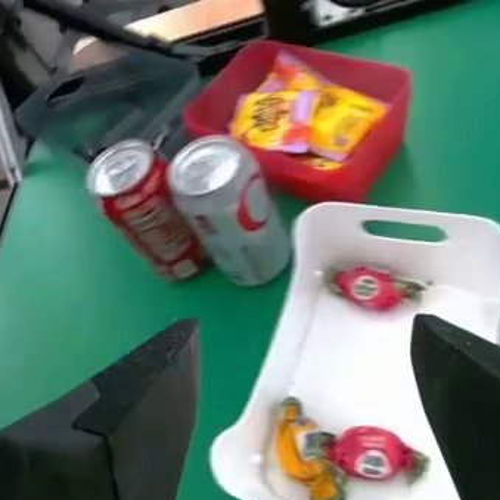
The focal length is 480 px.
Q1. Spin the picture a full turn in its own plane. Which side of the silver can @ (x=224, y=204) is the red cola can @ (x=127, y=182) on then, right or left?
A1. left

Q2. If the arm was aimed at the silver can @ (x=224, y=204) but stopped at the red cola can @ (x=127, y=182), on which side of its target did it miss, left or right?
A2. left

